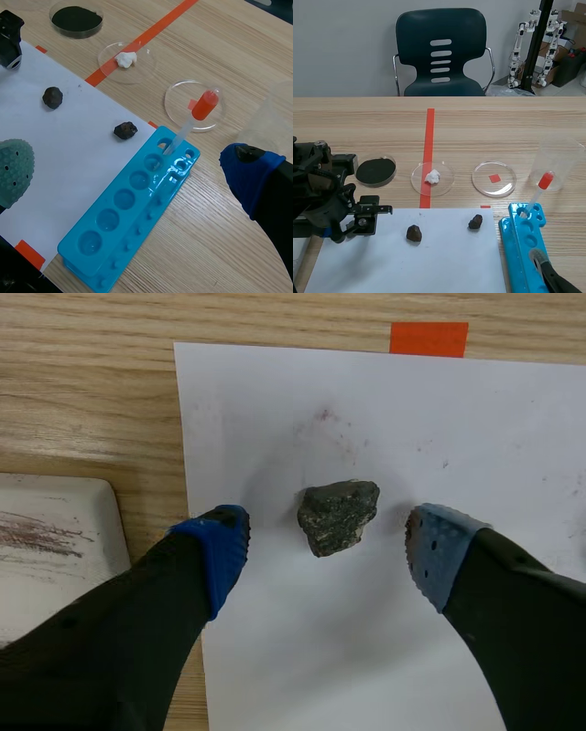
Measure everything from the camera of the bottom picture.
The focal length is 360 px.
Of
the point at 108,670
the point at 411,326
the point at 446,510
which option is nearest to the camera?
the point at 108,670

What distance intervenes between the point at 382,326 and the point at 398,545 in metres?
0.070

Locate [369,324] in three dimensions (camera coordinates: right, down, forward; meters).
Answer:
(0.019, -0.051, 0.094)

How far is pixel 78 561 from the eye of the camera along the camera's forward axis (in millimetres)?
116

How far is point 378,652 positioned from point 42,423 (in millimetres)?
148

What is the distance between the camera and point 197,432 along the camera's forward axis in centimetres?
10.8

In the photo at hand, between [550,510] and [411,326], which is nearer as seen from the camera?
[411,326]

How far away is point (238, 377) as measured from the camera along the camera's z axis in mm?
101

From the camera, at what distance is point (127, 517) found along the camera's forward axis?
0.123m

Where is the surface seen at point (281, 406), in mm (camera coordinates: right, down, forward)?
(-5, -33, 104)

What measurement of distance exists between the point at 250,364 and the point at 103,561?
77 mm

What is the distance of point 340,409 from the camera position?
0.343 ft

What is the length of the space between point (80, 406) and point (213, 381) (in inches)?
1.61

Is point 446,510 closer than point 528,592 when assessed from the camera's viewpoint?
No

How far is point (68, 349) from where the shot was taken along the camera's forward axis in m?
0.098

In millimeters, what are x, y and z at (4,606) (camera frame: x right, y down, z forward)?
(-102, 31, 125)

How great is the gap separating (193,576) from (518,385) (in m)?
0.105

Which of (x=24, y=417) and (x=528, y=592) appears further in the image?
(x=24, y=417)

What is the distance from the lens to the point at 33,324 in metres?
0.095

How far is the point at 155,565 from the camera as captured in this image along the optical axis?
0.281 feet

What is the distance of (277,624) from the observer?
0.477 ft

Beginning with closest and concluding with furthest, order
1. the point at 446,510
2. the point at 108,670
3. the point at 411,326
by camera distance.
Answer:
the point at 108,670, the point at 411,326, the point at 446,510

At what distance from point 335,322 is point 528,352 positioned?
5.3 centimetres
